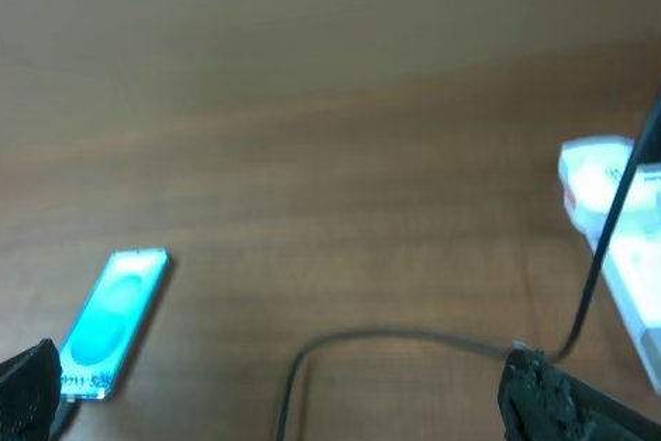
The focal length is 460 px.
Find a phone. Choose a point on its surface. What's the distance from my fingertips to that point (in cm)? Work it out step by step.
Where the fingertips would meet: pixel (280, 371), depth ≈ 9.5 cm
Phone: pixel (112, 321), depth ≈ 39.3 cm
Ahead = object depth - fingertip depth = 39.3 - 9.5 = 29.8 cm
Right of the fingertips ≈ -14.6 cm
Down from the fingertips ≈ 6.8 cm
Total distance = √(ahead² + right² + down²) = √(29.8² + (-14.6)² + 6.8²) = 33.9 cm
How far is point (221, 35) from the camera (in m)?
0.580
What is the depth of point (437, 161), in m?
0.450
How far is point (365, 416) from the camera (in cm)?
28.5
